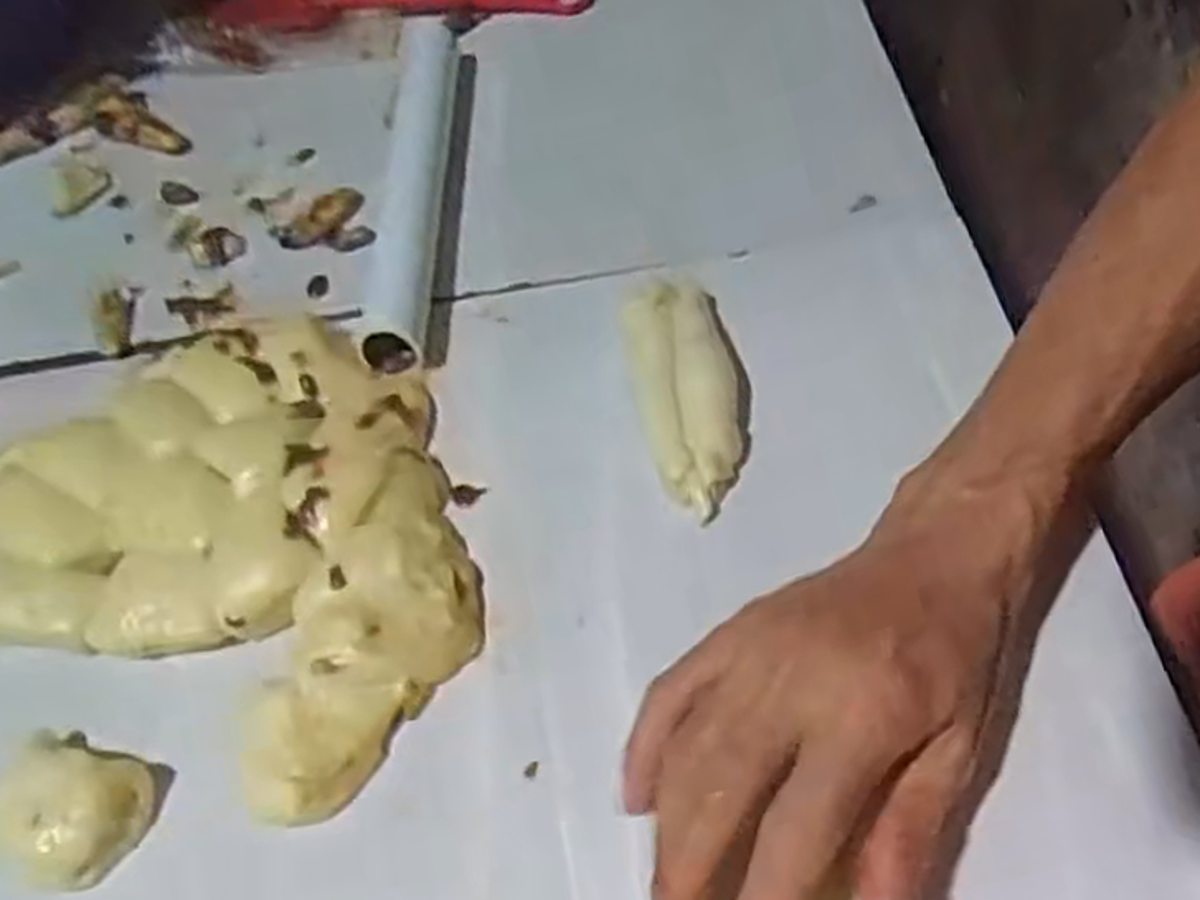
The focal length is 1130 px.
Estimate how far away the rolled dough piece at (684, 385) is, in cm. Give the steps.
Edge pixels: (648, 283), (718, 512)
True span: about 9.7 cm
Span in the image = sqrt((718 - 648)^2 + (512 - 283)^2) = 239 px
Distance from the camera = focal length * true span / span in the image = 1130 * 9.7 / 239 = 45.9 cm
